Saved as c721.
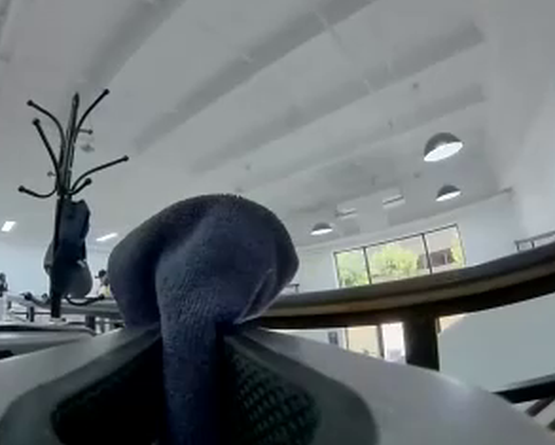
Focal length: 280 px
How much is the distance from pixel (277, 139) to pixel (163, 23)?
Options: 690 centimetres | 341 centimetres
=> 341 centimetres
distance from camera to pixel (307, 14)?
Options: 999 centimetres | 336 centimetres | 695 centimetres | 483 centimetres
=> 336 centimetres
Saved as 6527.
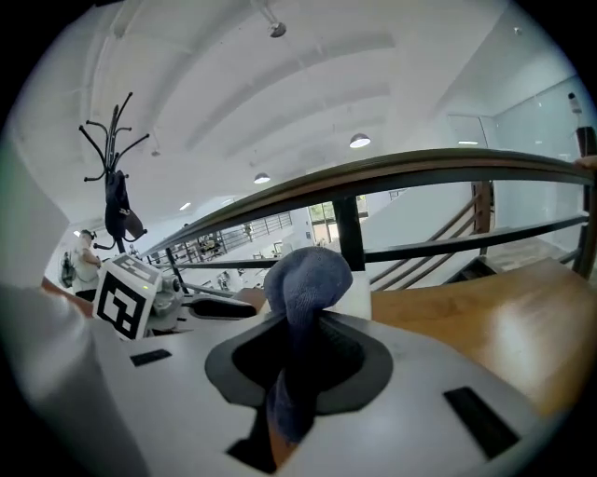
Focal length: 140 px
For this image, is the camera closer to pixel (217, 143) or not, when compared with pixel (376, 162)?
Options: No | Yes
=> No
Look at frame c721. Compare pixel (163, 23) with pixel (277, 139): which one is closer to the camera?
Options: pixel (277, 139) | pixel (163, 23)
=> pixel (163, 23)
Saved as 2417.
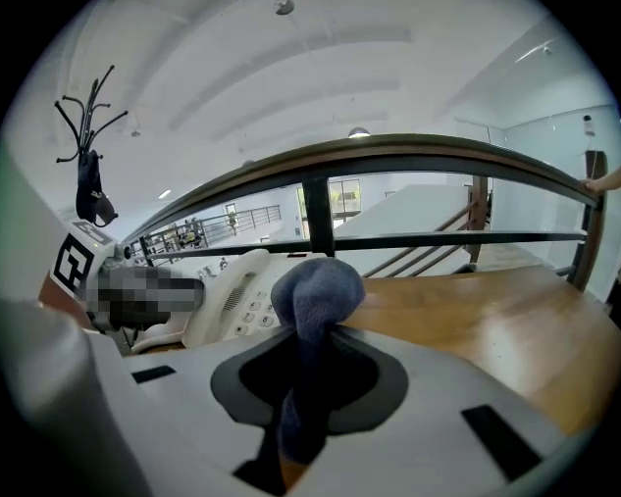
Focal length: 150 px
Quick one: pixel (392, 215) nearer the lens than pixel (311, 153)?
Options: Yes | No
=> No
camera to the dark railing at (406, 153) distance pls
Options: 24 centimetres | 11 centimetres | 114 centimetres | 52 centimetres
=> 24 centimetres
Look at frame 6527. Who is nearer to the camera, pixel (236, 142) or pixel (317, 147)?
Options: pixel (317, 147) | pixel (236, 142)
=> pixel (236, 142)
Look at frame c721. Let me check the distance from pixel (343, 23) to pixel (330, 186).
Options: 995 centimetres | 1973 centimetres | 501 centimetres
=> 501 centimetres
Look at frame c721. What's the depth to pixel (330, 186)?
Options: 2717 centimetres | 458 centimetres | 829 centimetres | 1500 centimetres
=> 829 centimetres
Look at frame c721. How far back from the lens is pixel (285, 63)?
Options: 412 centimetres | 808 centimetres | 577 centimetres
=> 412 centimetres
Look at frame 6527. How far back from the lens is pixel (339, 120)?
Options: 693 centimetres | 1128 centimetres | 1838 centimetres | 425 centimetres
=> 425 centimetres
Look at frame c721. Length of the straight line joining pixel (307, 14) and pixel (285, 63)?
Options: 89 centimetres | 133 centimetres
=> 89 centimetres
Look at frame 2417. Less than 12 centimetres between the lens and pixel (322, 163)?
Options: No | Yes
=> No
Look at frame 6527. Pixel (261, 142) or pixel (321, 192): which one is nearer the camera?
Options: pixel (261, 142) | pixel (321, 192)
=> pixel (321, 192)
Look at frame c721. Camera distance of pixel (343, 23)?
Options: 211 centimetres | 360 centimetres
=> 360 centimetres
